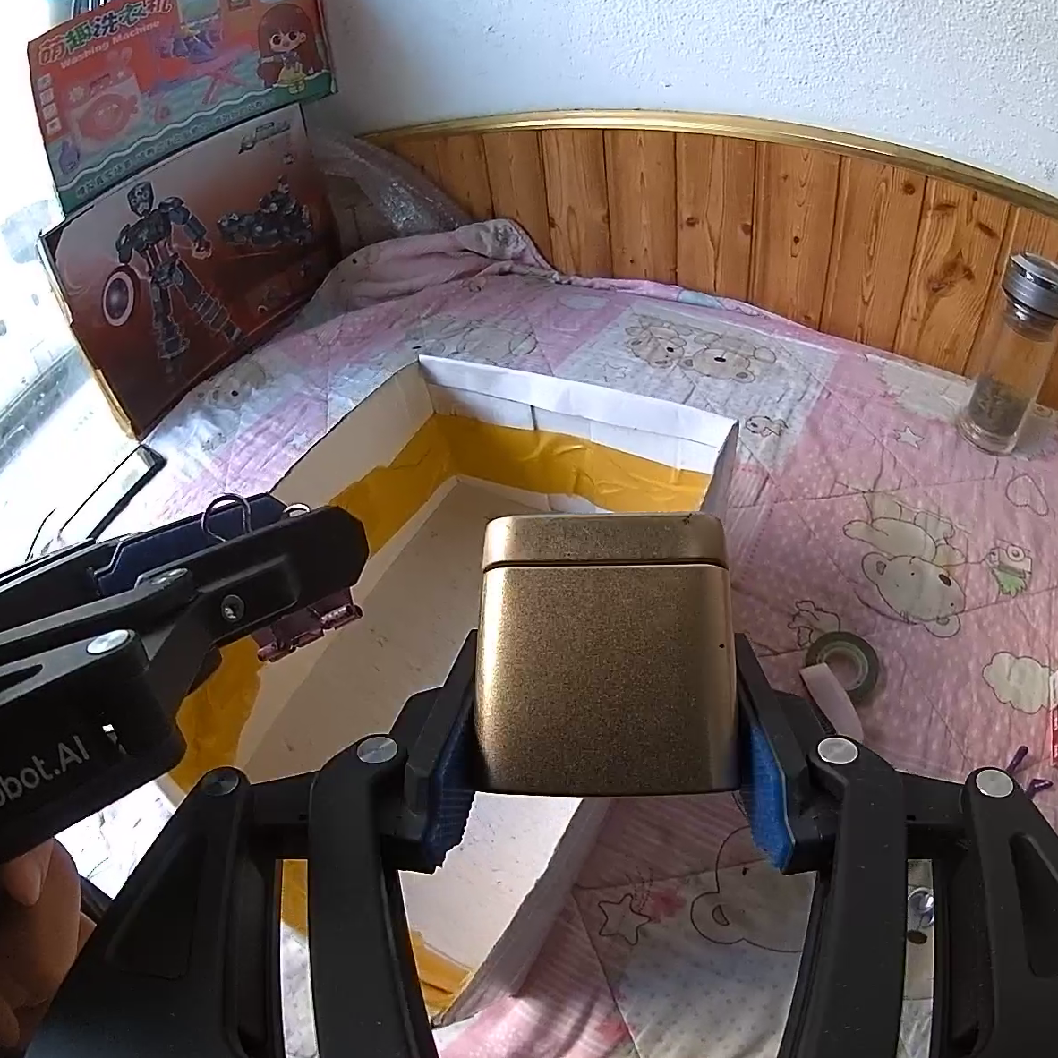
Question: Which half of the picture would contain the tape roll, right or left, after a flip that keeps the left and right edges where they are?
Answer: right

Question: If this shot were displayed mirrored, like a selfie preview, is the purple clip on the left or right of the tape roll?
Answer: left

